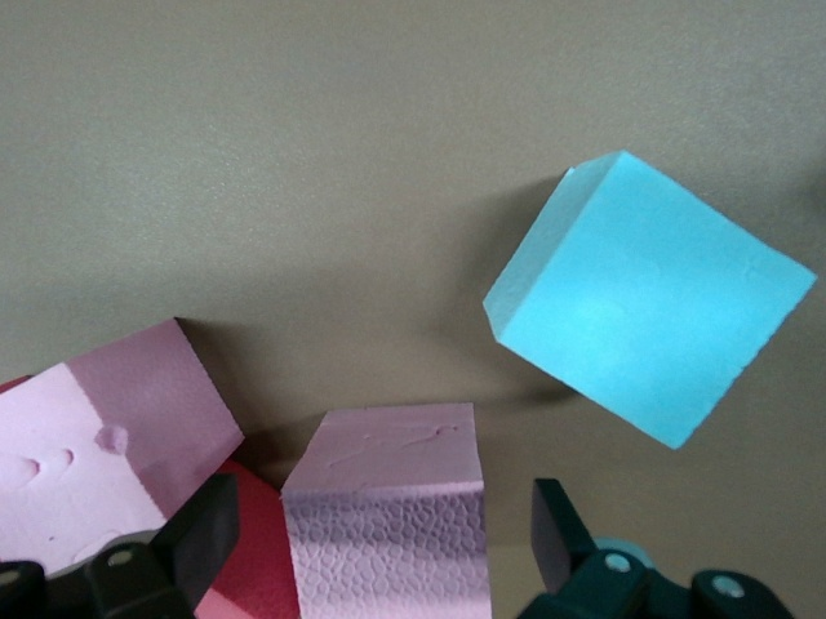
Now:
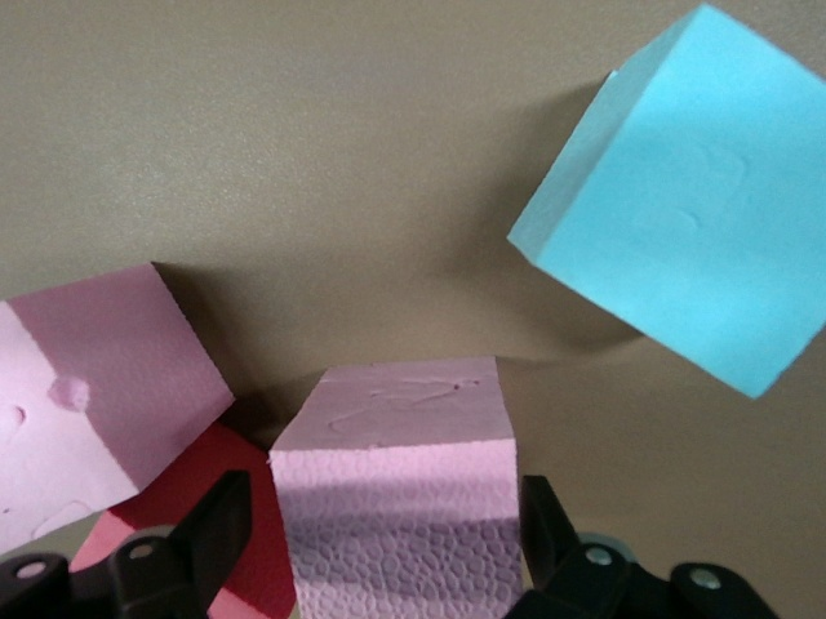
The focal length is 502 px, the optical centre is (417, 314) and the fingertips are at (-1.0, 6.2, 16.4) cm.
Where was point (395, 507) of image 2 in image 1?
[383, 537]
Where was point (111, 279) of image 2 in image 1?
[143, 336]
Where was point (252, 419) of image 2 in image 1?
[259, 456]
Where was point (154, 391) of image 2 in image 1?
[178, 433]
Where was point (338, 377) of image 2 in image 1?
[336, 420]
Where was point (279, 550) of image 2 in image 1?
[285, 571]
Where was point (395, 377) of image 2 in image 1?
[385, 422]
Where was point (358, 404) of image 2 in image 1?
[353, 447]
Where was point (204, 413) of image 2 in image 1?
[219, 451]
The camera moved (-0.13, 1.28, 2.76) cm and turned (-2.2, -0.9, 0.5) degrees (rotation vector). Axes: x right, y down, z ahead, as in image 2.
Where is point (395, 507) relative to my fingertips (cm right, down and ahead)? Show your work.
Match in image 1: (383, 537)
Lens distortion: small
Corrected for the turn = (383, 537) rotated by (2.2, 0.9, -0.5) degrees = (393, 514)
Parallax in y = 514 - 507 = 7 px, too small to triangulate
Depth by eye: about 12.2 cm
Right of the camera = (x - centre x) * depth / focal length = (395 - 417) * 12.2 / 502 = -0.5 cm
Down from the camera = (y - centre y) * depth / focal length = (507 - 314) * 12.2 / 502 = 4.7 cm
From the fingertips = (right, down, depth) - fingertips = (-0.5, 4.7, 12.2) - (-1.0, 6.2, 16.4) = (0.5, -1.5, -4.2) cm
Between the fingers? no
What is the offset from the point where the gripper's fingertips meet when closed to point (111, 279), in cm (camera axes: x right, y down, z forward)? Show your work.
Match in image 1: (143, 336)
Lens distortion: small
Corrected for the turn = (143, 336) rotated by (2.2, 0.9, -0.5) degrees = (154, 319)
Parallax in x = 154 - 111 = 43 px
Pixels from centre = 154 - 417 = -263 px
Depth = (focal length * move right - pixels from centre * move ahead) / parallax = (502 * (-0.13) - (-263) * 2.76) / 43 = (-65.26 - (-725.88)) / 43 = 660.62 / 43 = 15.4 cm
Right of the camera = (x - centre x) * depth / focal length = (111 - 417) * 15.4 / 502 = -9.4 cm
Down from the camera = (y - centre y) * depth / focal length = (279 - 314) * 15.4 / 502 = -1.1 cm
From the fingertips = (right, down, depth) - fingertips = (-9.4, -1.1, 15.4) - (-1.0, 6.2, 16.4) = (-8.4, -7.3, -1.0) cm
Between the fingers? no
